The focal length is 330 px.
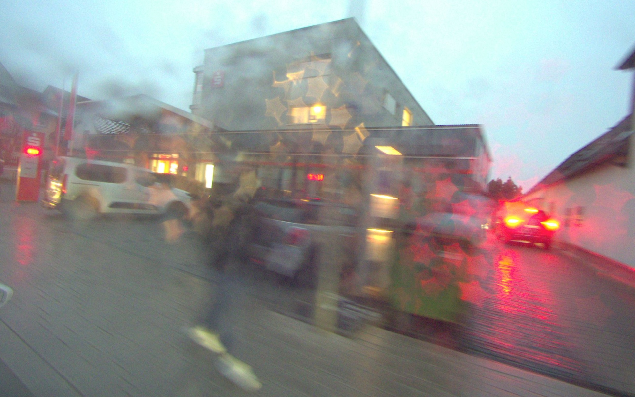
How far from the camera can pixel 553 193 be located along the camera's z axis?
17.1m

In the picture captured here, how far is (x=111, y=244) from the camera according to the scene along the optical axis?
6.93 m

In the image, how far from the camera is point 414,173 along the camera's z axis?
11.9m

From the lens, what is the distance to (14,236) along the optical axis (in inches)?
258

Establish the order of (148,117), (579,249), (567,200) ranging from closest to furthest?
(579,249) < (567,200) < (148,117)

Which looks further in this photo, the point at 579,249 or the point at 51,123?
the point at 51,123

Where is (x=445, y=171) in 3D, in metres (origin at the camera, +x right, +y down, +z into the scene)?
(4.37, -1.18, 11.24)

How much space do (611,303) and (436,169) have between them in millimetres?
6146

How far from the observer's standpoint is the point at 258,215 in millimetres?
2952

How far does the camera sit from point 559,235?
15.2 m

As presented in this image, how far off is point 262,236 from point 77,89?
22726 millimetres

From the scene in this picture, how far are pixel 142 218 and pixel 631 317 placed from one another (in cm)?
1295

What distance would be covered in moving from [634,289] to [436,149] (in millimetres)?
6159

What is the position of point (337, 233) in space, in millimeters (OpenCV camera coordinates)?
(202, 279, 3588)

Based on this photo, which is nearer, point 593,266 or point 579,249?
point 593,266

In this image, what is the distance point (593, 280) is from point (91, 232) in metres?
12.7

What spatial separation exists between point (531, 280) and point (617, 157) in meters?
4.80

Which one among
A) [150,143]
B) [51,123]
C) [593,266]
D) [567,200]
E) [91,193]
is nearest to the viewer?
[91,193]

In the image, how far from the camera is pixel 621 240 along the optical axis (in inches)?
359

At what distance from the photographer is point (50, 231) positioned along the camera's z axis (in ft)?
24.5

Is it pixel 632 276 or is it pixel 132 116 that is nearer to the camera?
pixel 632 276

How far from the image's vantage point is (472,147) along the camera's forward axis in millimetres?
10857

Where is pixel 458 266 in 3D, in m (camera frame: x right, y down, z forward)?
(1.58, 0.65, 3.70)
